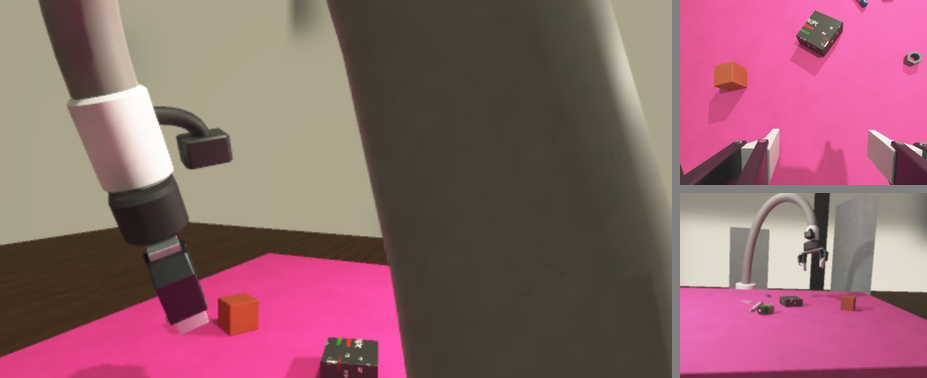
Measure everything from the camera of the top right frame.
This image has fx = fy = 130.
1. Which one is closer up, the nut located at column 915, row 55 or the block located at column 730, row 76?
Between the nut located at column 915, row 55 and the block located at column 730, row 76, the one more in the foreground is the nut.
2. Please tell me the depth of the spot at column 710, row 51 as seen from the camera.
The distance between the lens and the spot at column 710, row 51 is 33.6 cm.
3. What distance separates the box located at column 819, row 33 from the camera?
The distance from the camera to the box located at column 819, row 33 is 23.9 cm.
4. Does the spot at column 824, row 160 lie farther from the camera than the spot at column 708, row 138? Write 1 for yes and 0 for no.
0
